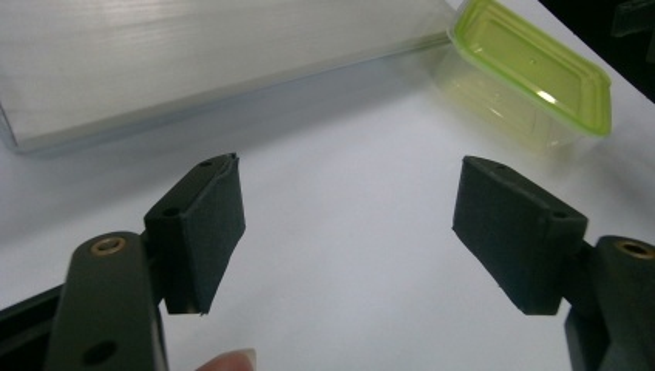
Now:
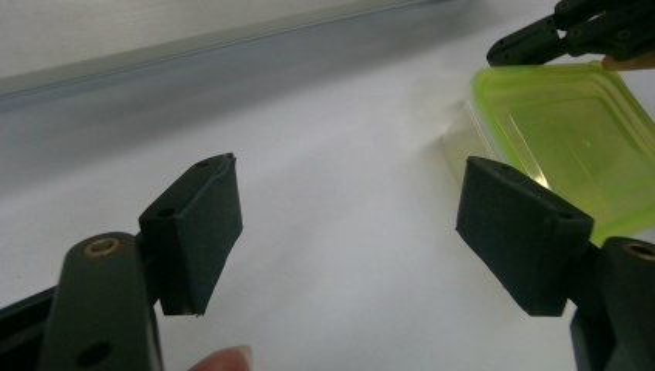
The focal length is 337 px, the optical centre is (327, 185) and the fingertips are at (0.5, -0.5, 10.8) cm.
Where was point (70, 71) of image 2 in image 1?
[105, 123]
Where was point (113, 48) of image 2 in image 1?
[141, 103]
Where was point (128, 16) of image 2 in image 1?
[154, 75]
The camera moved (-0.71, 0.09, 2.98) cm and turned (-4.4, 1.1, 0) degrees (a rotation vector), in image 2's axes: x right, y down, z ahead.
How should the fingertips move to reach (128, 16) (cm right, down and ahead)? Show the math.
Same point in image 1: (154, 75)
Lens distortion: small, but the point shifts too little to triangulate reliably
Estimated depth: about 17.0 cm
Right of the camera: about -10.2 cm
Down from the camera: about -8.7 cm
From the fingertips = (right, down, depth) - fingertips = (-10.2, -8.7, 17.0) - (0.5, -0.5, 10.8) = (-10.7, -8.2, 6.2) cm
If I closed now, would that point be between the fingertips? no
